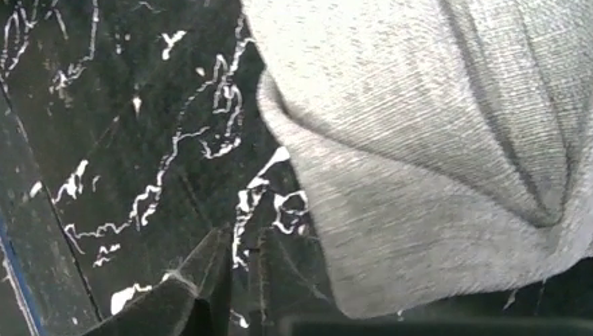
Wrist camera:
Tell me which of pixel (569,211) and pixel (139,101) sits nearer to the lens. Pixel (569,211)
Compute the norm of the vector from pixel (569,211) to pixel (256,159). Around 0.107 m
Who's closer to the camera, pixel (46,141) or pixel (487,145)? Pixel (487,145)
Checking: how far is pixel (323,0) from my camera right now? Around 0.159 m
